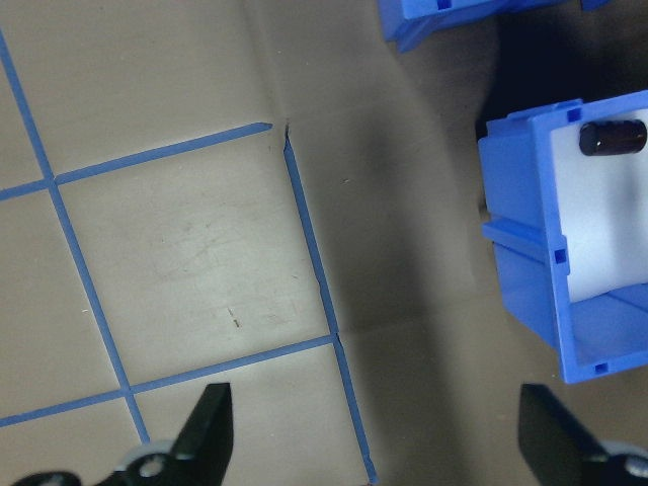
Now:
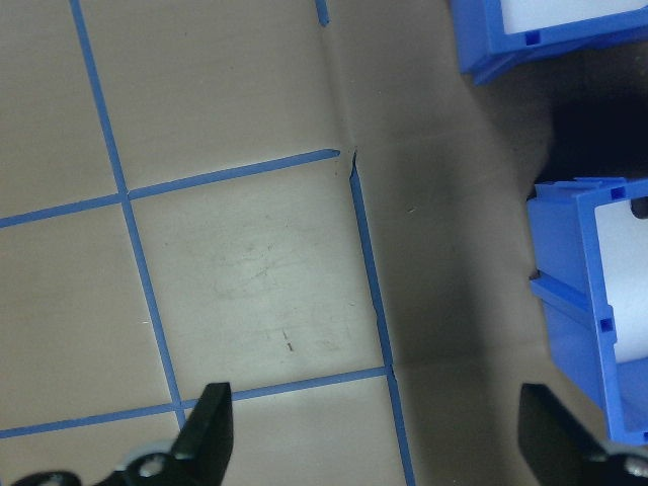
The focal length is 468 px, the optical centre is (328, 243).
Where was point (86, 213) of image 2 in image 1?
[11, 201]
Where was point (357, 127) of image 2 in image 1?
[288, 98]
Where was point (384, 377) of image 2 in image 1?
[331, 345]
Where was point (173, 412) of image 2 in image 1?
[123, 398]
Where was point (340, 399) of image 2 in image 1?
[290, 370]
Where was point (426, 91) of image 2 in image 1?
[353, 60]
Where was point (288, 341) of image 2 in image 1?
[234, 318]
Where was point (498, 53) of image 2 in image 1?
[414, 18]
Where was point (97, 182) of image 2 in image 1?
[20, 169]
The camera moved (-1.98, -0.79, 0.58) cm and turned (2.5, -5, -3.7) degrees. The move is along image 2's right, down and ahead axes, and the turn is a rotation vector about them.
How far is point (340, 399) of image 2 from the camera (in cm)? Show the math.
Match in image 1: (290, 370)
Lens distortion: small
Corrected for the turn = (290, 370) rotated by (-2.5, 5, 3.7) degrees = (322, 390)
Disparity in x = 322 - 340 = -18 px
Pixels from centre = 322 - 328 = -6 px
Depth = (focal length · move right - pixels from centre · move ahead) / disparity = (468 · (-1.98) - (-6) · 0.58) / (-18) = (-926.64 - (-3.48)) / (-18) = -923.16 / (-18) = 51.3 cm
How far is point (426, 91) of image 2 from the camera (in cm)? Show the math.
Match in image 1: (353, 60)
Lens distortion: small
Corrected for the turn = (353, 60) rotated by (-2.5, 5, 3.7) degrees = (405, 85)
Disparity in x = 405 - 426 = -21 px
Pixels from centre = 405 - 328 = 77 px
Depth = (focal length · move right - pixels from centre · move ahead) / disparity = (468 · (-1.98) - 77 · 0.58) / (-21) = (-926.64 - 44.66) / (-21) = -971.3 / (-21) = 46.3 cm
